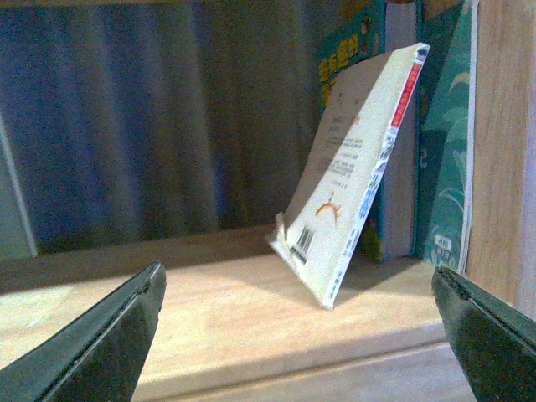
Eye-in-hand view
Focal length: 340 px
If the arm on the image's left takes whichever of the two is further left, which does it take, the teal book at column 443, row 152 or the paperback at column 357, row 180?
the paperback

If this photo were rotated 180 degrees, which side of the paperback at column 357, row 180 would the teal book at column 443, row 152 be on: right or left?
left

